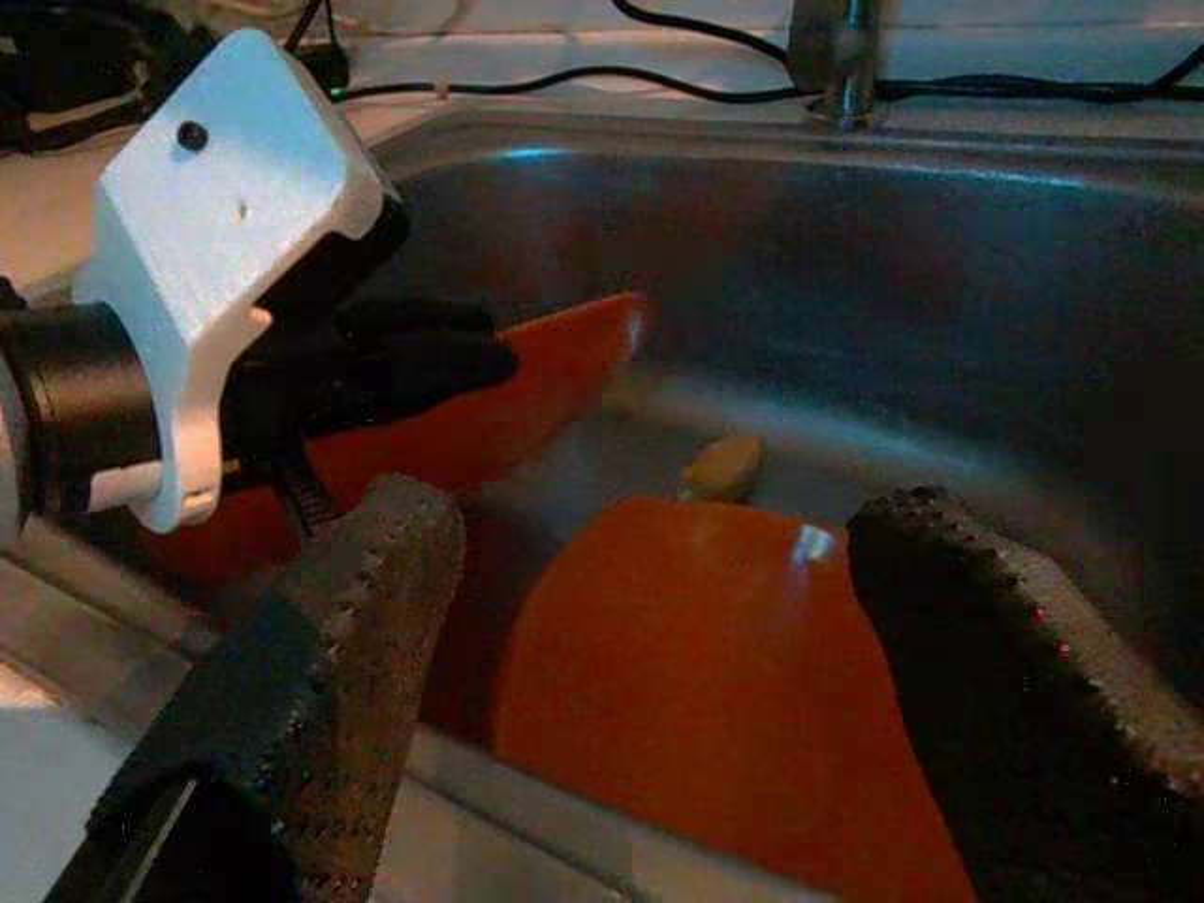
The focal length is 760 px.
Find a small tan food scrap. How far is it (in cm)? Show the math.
Position in the image: (721, 463)
Edges: (687, 465), (760, 470)
Span in the image = √((760 − 687)² + (470 − 465)²) = 73 px
True span ≈ 4.5 cm
Distance from the camera = focal length × true span ÷ span in the image = 760 × 4.5 ÷ 73 = 46.8 cm
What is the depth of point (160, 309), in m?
0.140
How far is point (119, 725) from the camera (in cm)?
16.0
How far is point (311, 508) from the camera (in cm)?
18.2
